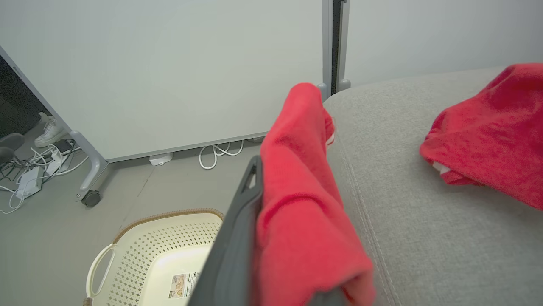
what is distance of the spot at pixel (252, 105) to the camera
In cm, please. 74.8 cm
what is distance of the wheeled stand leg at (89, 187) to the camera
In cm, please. 78.7 cm
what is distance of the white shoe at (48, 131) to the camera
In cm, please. 129.0 cm
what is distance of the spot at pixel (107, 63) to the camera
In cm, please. 62.4 cm
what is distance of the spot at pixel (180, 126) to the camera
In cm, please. 79.1 cm
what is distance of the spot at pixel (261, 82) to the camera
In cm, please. 69.4 cm
